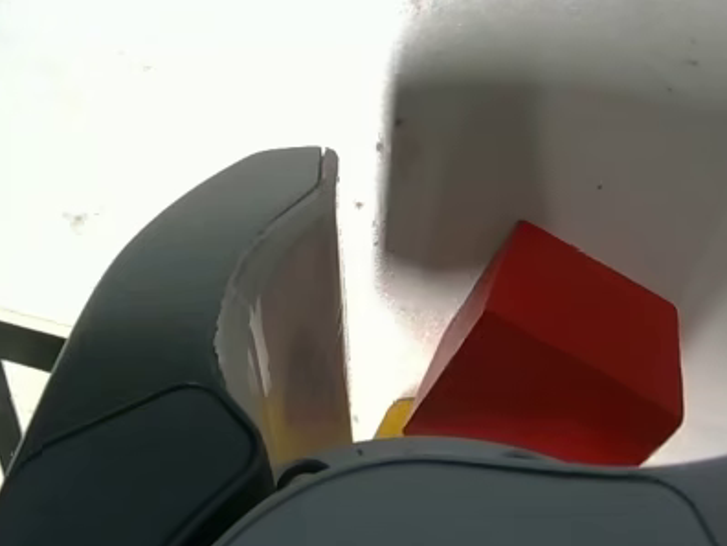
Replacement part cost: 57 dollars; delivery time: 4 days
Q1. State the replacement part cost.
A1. 57 dollars

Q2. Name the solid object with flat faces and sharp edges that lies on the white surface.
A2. A red block

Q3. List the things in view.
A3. A dark grey gripper, a red block, a partly hidden yellow object and a white surface are in view.

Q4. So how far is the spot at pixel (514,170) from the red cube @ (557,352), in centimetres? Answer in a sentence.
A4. The direct distance between the spot at pixel (514,170) and the red cube @ (557,352) works out to 4.6 cm.

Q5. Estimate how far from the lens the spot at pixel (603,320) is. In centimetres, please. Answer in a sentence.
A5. In this image, the depth of the spot at pixel (603,320) is roughly 14.6 cm.

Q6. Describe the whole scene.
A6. A dark grey gripper reaches over a bright white surface, with a red block resting beside it. A soft shadow falls across the surface behind the block, and a bit of something yellow peeks out near the gripper.

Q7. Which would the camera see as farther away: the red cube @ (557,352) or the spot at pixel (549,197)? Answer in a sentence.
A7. Measured from the camera, the farther of the red cube @ (557,352) and the spot at pixel (549,197) is the spot at pixel (549,197).

